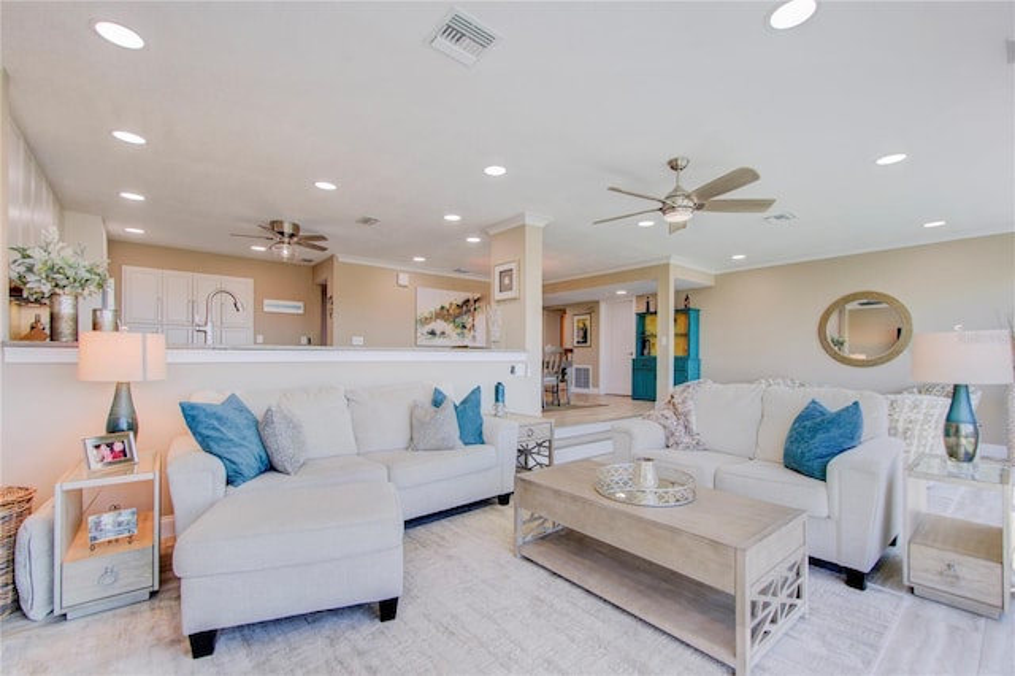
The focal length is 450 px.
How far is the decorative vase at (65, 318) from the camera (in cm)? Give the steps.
Endpoints: (63, 294), (63, 342)
True size: about 27.7 cm
Size in the image = 342 - 294 = 48 px
Distance from the camera = focal length * true size / size in the image = 450 * 27.7 / 48 = 259.7 cm
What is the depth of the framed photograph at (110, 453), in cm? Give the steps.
Endpoints: (85, 455), (136, 445)
True size: about 25.2 cm
Size in the image = sqrt((136 - 85)^2 + (455 - 445)^2) = 52 px
Distance from the camera = focal length * true size / size in the image = 450 * 25.2 / 52 = 218.1 cm
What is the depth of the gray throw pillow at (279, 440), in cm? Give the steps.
Endpoints: (273, 405), (294, 473)
True size: about 41.5 cm
Size in the image = sqrt((294 - 273)^2 + (473 - 405)^2) = 71 px
Distance from the camera = focal length * true size / size in the image = 450 * 41.5 / 71 = 263.0 cm
